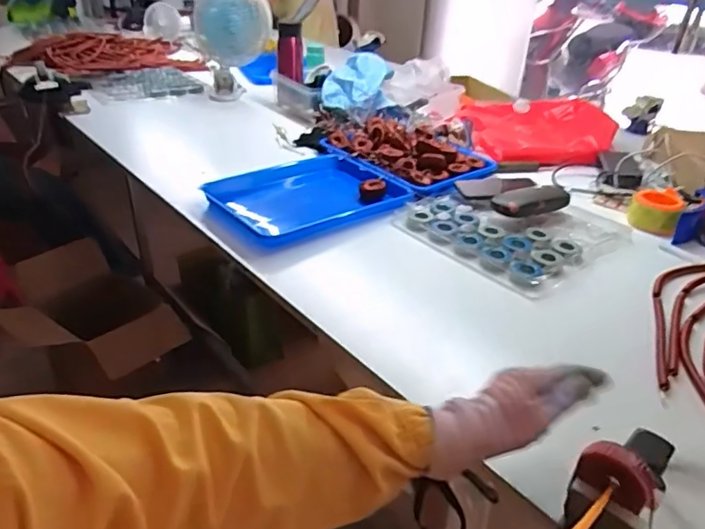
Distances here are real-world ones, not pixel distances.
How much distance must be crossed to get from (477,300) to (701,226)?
1.456ft

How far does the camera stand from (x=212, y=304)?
67.43 inches

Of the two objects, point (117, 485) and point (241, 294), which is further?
point (241, 294)

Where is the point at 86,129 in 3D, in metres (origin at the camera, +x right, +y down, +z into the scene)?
(-0.666, -0.338, 1.366)

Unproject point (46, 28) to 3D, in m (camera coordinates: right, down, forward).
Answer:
(-1.217, -0.940, 2.174)

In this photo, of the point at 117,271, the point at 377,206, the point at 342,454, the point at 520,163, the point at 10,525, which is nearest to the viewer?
the point at 10,525

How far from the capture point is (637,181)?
1.106 metres

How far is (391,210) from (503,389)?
1.837 feet

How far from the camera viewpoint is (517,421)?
0.425m

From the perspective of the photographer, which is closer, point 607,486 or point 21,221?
point 607,486

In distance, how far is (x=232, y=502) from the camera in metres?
0.353

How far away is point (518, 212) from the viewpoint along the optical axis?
0.923 meters

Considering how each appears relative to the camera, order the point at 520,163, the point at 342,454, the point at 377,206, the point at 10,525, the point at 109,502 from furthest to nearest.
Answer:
the point at 520,163 > the point at 377,206 > the point at 342,454 > the point at 109,502 > the point at 10,525

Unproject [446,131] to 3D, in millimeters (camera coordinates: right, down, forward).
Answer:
(215, -304, 1248)

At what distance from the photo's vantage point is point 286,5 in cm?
259.8

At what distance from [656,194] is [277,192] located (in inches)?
27.64

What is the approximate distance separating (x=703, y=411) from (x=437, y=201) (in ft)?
1.736

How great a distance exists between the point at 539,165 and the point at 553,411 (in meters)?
0.857

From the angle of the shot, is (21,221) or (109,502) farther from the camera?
(21,221)

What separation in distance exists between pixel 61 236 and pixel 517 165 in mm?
1332

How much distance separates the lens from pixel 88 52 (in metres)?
1.720

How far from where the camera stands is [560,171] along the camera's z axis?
3.835ft

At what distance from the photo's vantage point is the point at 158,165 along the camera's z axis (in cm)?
135.6
